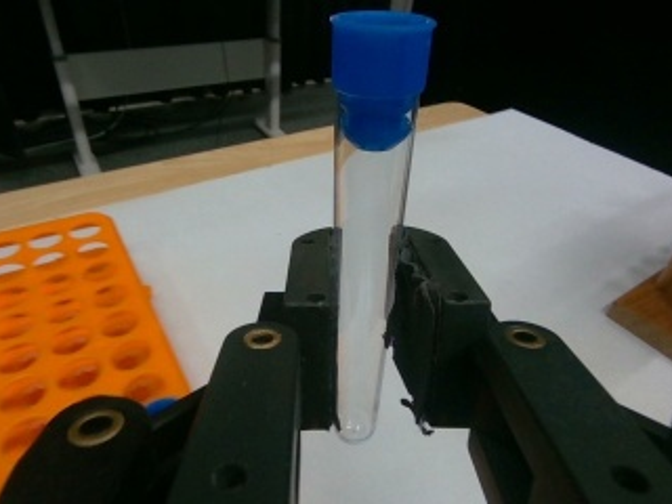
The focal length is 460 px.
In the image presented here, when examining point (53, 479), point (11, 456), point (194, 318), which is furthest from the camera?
point (194, 318)

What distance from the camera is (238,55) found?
177.0 cm

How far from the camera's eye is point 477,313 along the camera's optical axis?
0.075m

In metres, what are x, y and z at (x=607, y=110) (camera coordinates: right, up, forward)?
(0.582, 0.304, 0.987)

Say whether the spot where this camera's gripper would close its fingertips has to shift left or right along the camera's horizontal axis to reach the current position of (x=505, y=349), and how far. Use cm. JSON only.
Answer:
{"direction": "right", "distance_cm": 1.9}

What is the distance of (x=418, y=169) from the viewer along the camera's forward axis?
493 millimetres

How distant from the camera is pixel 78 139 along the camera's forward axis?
60.78 inches

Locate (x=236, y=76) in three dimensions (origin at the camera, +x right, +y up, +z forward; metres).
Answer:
(-0.401, 0.703, 1.816)

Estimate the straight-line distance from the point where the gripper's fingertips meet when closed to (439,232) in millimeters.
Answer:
302

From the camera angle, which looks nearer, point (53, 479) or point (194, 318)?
point (53, 479)

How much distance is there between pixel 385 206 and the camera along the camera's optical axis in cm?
7.3

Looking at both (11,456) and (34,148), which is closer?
(11,456)

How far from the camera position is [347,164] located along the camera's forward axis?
0.071 metres

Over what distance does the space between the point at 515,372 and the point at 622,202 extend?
49.5 cm

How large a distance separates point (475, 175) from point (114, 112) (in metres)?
1.906

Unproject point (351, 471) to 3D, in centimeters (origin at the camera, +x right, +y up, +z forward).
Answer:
(0.8, -10.9, 22.5)

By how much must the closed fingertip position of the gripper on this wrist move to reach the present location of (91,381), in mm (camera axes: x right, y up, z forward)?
(-115, -50, 85)

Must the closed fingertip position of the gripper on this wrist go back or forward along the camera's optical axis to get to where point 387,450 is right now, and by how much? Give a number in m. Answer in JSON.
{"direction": "forward", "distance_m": 0.123}

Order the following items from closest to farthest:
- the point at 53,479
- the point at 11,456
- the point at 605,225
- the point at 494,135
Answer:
the point at 53,479
the point at 11,456
the point at 605,225
the point at 494,135

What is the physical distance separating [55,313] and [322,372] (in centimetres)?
20.5

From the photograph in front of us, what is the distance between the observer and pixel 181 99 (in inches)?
84.29

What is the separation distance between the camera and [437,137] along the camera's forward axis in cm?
56.5

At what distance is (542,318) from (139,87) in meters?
1.683

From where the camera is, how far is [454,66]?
136.8cm

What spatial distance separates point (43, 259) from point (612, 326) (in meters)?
0.375

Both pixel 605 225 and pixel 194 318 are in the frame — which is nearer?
pixel 194 318

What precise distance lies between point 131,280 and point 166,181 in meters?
0.235
